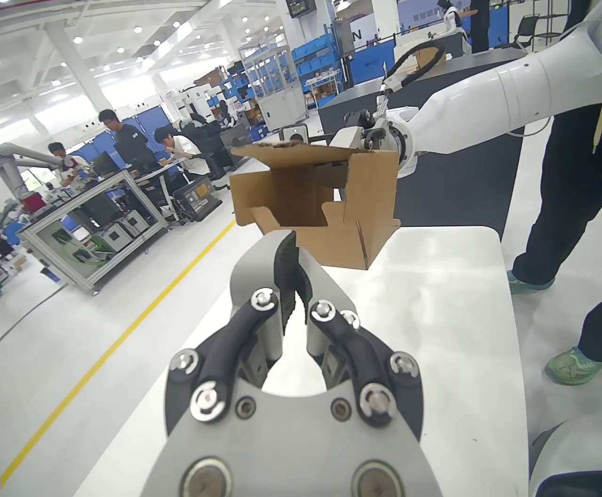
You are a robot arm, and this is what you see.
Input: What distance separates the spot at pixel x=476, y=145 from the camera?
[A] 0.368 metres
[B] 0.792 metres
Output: [B] 0.792 metres
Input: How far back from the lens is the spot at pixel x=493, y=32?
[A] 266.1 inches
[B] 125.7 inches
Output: [B] 125.7 inches
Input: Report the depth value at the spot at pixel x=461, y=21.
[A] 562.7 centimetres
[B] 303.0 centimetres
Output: [B] 303.0 centimetres
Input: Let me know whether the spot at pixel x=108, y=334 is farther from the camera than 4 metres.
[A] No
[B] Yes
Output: [A] No
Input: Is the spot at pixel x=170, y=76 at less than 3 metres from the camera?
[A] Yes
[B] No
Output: [B] No
